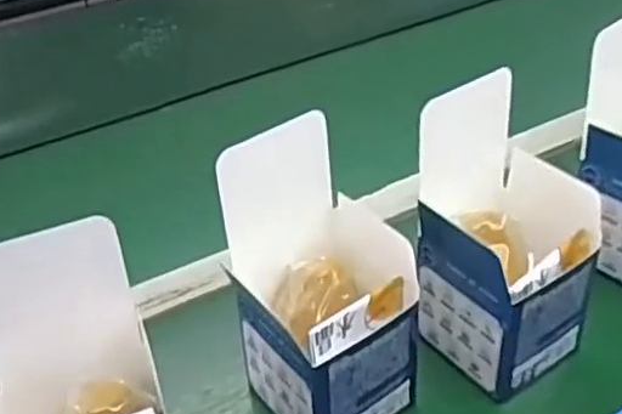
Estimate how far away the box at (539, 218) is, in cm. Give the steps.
Opposite edges: (505, 67), (505, 400)
True span ≈ 21.3 cm
Span in pixels = 400 - 67 = 333 px
Focal length ≈ 760 px
Distance from the camera = focal length * true span / span in pixels = 760 * 21.3 / 333 = 48.6 cm
